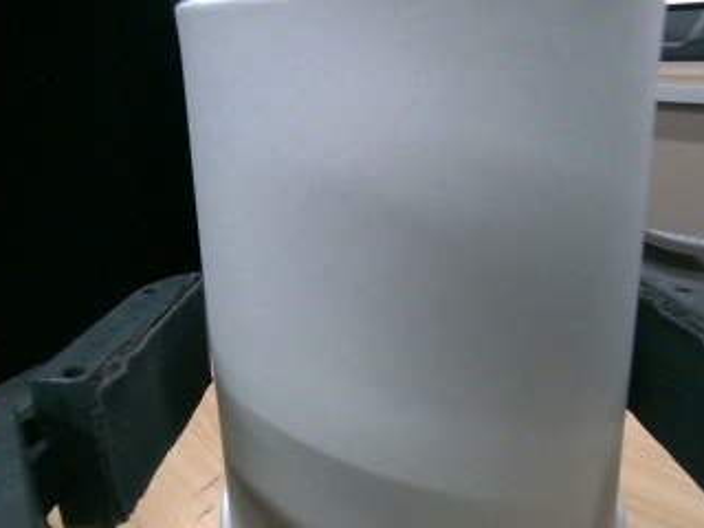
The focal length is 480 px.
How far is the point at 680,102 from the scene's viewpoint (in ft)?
3.702

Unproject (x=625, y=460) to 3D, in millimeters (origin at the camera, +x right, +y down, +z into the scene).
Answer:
(229, 165, 390)

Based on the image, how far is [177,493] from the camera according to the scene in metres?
0.405

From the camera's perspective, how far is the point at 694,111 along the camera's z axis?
1125 millimetres

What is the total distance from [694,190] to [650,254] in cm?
63.9

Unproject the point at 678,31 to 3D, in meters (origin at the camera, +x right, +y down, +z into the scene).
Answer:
(1.165, -0.828, 1.654)

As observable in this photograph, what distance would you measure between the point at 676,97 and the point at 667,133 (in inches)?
3.54

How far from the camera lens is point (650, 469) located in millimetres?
379

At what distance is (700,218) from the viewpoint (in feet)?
4.001

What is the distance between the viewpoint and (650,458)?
388 millimetres

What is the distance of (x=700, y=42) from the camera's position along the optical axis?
4.566ft

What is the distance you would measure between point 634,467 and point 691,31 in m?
1.836

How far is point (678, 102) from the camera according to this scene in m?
1.131
